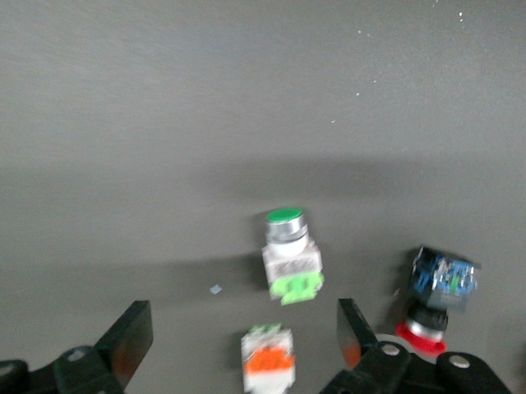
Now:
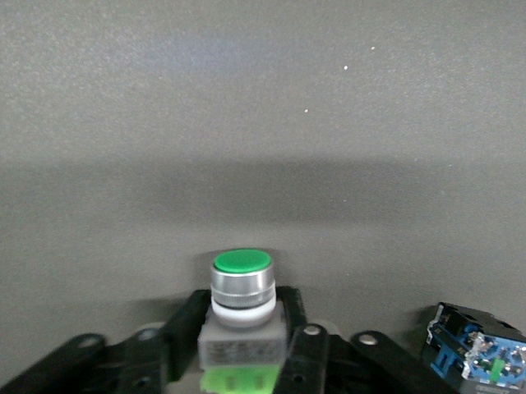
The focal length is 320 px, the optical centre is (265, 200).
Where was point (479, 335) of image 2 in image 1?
[443, 259]
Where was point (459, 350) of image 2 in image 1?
[431, 273]
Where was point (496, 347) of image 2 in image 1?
[454, 267]
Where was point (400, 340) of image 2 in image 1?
[395, 272]
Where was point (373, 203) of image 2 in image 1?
[377, 180]
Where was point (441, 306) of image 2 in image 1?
[422, 249]
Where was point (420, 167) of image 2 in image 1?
[408, 158]
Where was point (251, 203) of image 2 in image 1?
[301, 180]
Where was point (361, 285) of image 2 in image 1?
[369, 234]
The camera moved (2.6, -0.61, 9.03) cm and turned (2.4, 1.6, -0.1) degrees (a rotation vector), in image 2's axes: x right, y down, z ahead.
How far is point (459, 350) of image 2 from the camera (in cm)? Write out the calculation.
Match in image 1: (431, 273)
Lens distortion: small
Without the rotation = (431, 273) rotated by (-2.4, -1.6, 0.1) degrees = (421, 286)
Disparity in y = 286 - 350 = -64 px
Pixels from centre = 286 - 200 = 86 px
Depth = (focal length * move down - pixels from centre * move ahead) / disparity = (320 * (-0.61) - 86 * 9.03) / (-64) = (-195.2 - 776.58) / (-64) = -971.78 / (-64) = 15.2 cm
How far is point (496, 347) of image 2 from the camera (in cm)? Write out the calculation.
Match in image 1: (454, 267)
Lens distortion: small
Without the rotation = (454, 267) rotated by (-2.4, -1.6, 0.1) degrees = (444, 280)
Disparity in y = 280 - 347 = -67 px
Pixels from centre = 280 - 200 = 80 px
Depth = (focal length * move down - pixels from centre * move ahead) / disparity = (320 * (-0.61) - 80 * 9.03) / (-67) = (-195.2 - 722.4) / (-67) = -917.6 / (-67) = 13.7 cm
